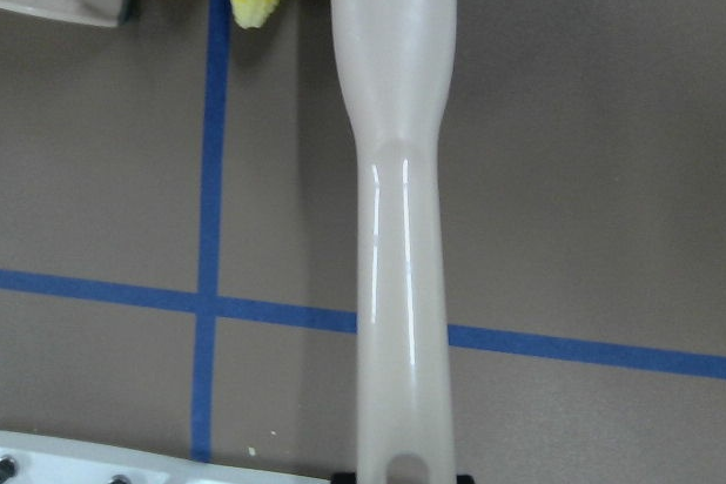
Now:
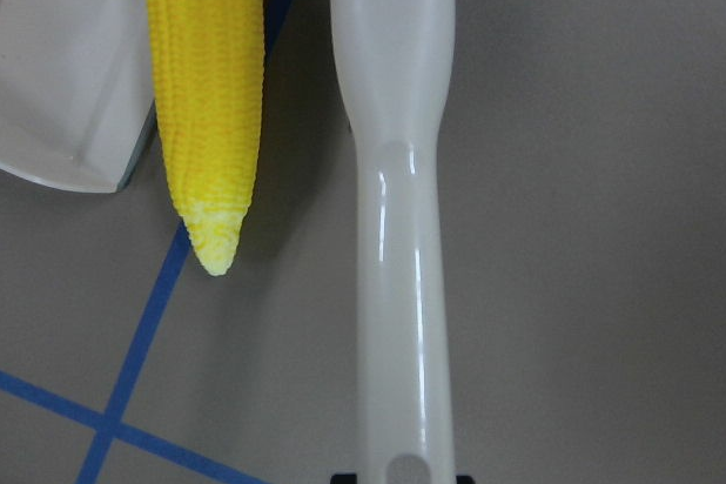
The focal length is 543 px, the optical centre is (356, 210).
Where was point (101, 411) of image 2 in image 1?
[194, 290]
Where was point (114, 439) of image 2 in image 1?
[217, 317]
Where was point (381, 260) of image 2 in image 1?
moved
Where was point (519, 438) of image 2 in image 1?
[700, 164]
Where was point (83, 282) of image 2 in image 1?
[130, 149]
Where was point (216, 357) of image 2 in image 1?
[297, 186]
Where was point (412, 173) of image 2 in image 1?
moved
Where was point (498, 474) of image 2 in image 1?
[686, 219]
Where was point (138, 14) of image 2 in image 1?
out of view
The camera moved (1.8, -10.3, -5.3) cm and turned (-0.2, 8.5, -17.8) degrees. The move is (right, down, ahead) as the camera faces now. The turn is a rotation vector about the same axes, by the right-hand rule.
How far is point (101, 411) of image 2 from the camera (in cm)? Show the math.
Match in image 1: (194, 290)
Lens distortion: small
With the camera's turn undone = (194, 290) rotated by (0.2, -8.5, 17.8) degrees = (85, 223)
Disparity in y = 223 - 411 = -188 px
Pixels from centre = 223 - 210 = 13 px
Depth = (focal length * move down - pixels from centre * move ahead) / disparity = (543 * (-10.3) - 13 * (-5.3)) / (-188) = (-5592.9 - (-68.9)) / (-188) = -5524 / (-188) = 29.4 cm
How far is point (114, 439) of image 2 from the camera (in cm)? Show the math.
Match in image 1: (217, 317)
Lens distortion: small
With the camera's turn undone = (217, 317) rotated by (0.2, -8.5, 17.8) degrees = (101, 258)
Disparity in y = 258 - 439 = -181 px
Pixels from centre = 258 - 210 = 48 px
Depth = (focal length * move down - pixels from centre * move ahead) / disparity = (543 * (-10.3) - 48 * (-5.3)) / (-181) = (-5592.9 - (-254.4)) / (-181) = -5338.5 / (-181) = 29.5 cm
